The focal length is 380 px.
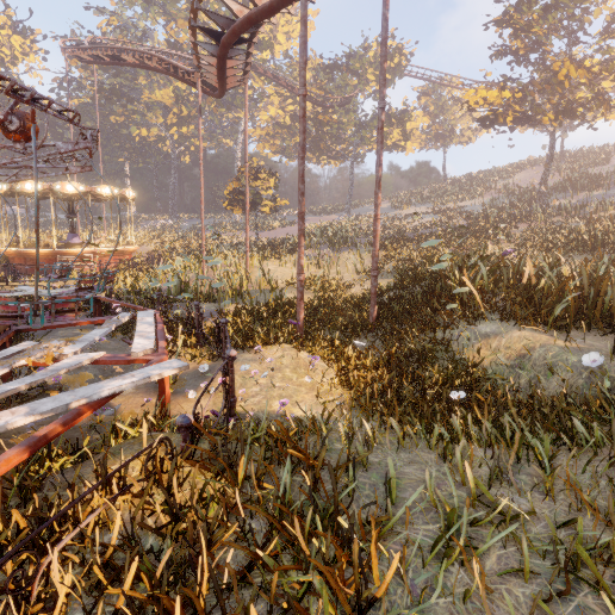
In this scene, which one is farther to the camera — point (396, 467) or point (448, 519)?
point (396, 467)

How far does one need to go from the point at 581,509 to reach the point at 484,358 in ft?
13.7

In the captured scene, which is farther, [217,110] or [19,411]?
[217,110]

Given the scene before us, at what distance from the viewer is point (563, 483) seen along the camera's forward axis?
10.3ft

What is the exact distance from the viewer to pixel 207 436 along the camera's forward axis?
3778 millimetres

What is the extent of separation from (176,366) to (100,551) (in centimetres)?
234

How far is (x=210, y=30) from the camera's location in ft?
39.7

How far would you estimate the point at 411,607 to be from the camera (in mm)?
2138

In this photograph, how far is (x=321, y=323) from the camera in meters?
11.2

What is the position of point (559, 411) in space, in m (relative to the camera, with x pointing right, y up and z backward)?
(2.84, -1.16, -4.51)

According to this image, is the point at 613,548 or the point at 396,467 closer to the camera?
the point at 613,548

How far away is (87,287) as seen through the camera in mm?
6797

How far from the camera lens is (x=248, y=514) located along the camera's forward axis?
2971mm

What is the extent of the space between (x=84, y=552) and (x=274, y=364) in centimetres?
509

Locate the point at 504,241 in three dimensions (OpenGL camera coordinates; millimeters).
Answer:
(10662, 3665, -21010)

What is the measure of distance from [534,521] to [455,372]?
4115 mm

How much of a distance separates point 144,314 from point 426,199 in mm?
45181

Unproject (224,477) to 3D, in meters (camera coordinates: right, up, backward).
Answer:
(-0.72, -1.44, -3.31)

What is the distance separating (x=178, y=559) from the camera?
2.64 metres

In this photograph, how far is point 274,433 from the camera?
3.45 m

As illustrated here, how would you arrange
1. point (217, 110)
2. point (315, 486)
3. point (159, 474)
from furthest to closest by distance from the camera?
point (217, 110)
point (159, 474)
point (315, 486)

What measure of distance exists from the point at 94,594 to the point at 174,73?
23.9 m

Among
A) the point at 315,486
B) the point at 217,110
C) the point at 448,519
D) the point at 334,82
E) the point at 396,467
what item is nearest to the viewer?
the point at 448,519
